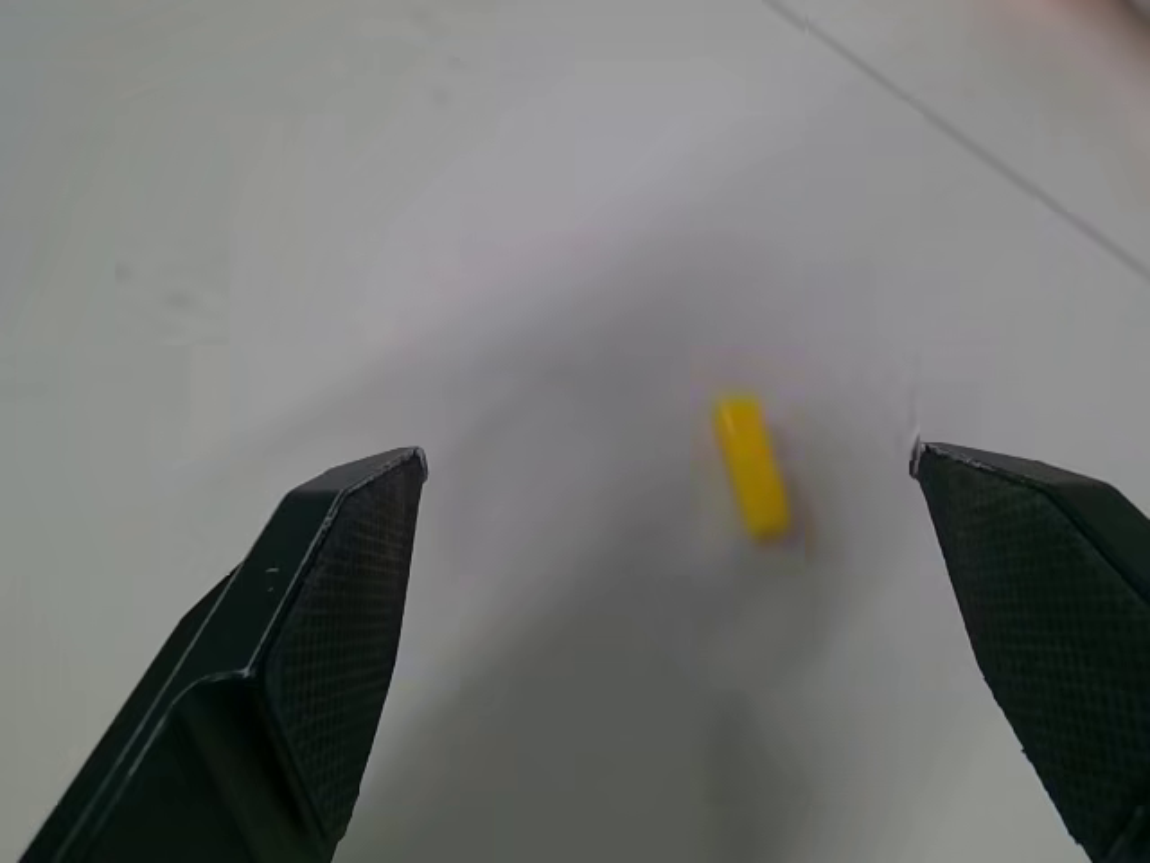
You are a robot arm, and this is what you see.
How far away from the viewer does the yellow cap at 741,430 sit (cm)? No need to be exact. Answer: Roughly 18 centimeters from the viewpoint.
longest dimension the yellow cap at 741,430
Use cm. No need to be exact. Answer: It's 4 centimeters long.
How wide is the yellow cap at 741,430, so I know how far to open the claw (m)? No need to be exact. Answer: Somewhere near 0.01 meters.
